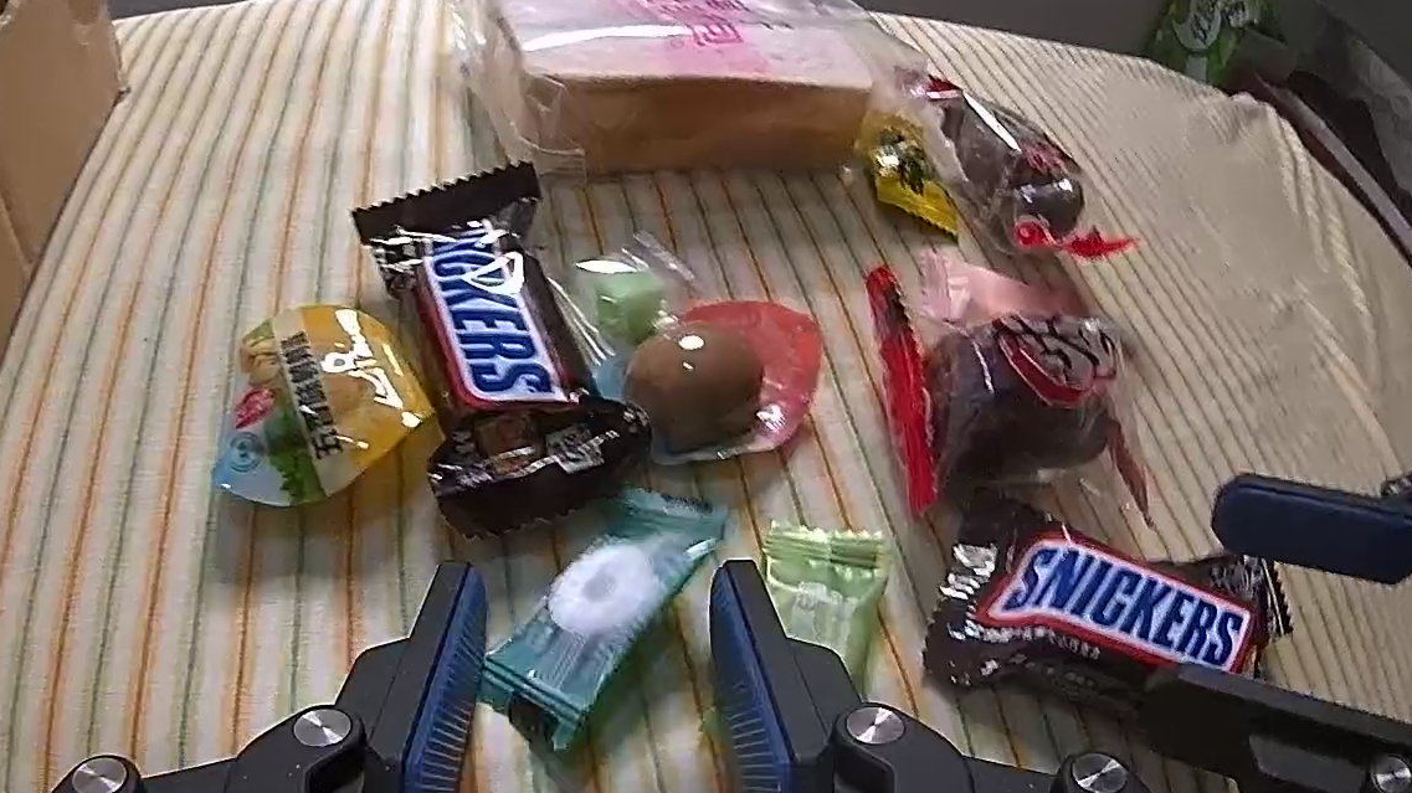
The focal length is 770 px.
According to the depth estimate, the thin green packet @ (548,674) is 4in from the camera.
